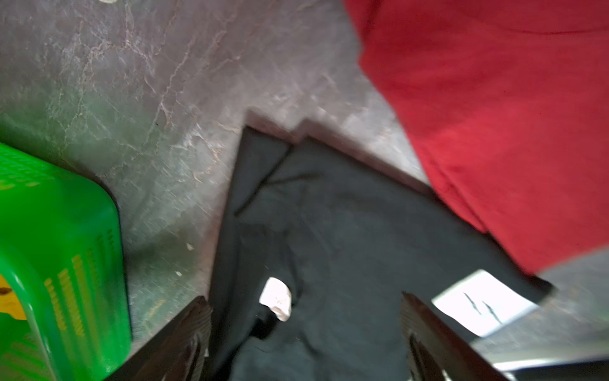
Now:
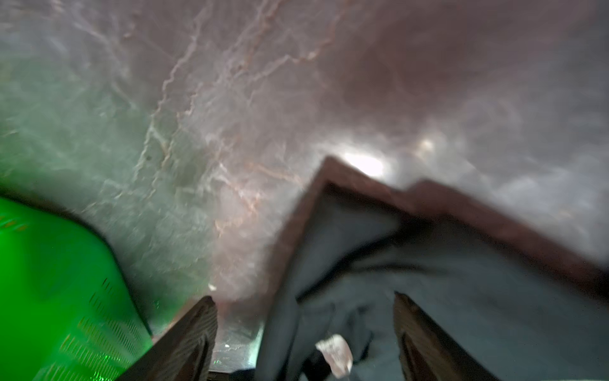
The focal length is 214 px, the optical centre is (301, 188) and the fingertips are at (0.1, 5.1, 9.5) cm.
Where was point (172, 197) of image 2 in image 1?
[168, 153]
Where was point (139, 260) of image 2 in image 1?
[136, 222]
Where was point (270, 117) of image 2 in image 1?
[222, 91]
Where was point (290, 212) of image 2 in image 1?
[236, 157]
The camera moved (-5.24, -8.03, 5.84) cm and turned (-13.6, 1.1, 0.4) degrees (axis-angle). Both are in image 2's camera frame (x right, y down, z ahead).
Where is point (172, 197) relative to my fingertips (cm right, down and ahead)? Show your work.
In image 1: (168, 153)
Lens distortion: small
Corrected for the turn = (168, 153) rotated by (13.6, -1.1, -0.4) degrees = (152, 98)
Shift in y = 98 - 197 = -99 px
Pixels from centre = 98 - 188 = -90 px
Depth = (focal length * move down - pixels from centre * move ahead) / shift = (214 * (-8.03) - (-90) * 5.84) / (-99) = (-1718.42 - (-525.6)) / (-99) = -1192.82 / (-99) = 12.0 cm
Right of the camera = (x - centre x) * depth / focal length = (172 - 301) * 12.0 / 214 = -7.2 cm
Down from the camera = (y - centre y) * depth / focal length = (197 - 188) * 12.0 / 214 = 0.5 cm
Offset = (right, down, depth) - fingertips = (-7.2, 0.5, 12.0) - (0.1, 5.1, 9.5) = (-7.3, -4.6, 2.5) cm
Between the fingers? no
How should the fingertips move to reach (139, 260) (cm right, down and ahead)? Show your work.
In image 1: (136, 222)
Lens distortion: small
Corrected for the turn = (136, 222) rotated by (13.6, -1.1, -0.4) degrees = (131, 172)
Shift in y = 172 - 260 = -88 px
Pixels from centre = 172 - 188 = -16 px
Depth = (focal length * move down - pixels from centre * move ahead) / shift = (214 * (-8.03) - (-16) * 5.84) / (-88) = (-1718.42 - (-93.44)) / (-88) = -1624.98 / (-88) = 18.5 cm
Right of the camera ≈ -14.1 cm
Down from the camera ≈ 5.8 cm
Offset = (right, down, depth) - fingertips = (-14.1, 5.8, 18.5) - (0.1, 5.1, 9.5) = (-14.2, 0.7, 9.0) cm
Between the fingers? no
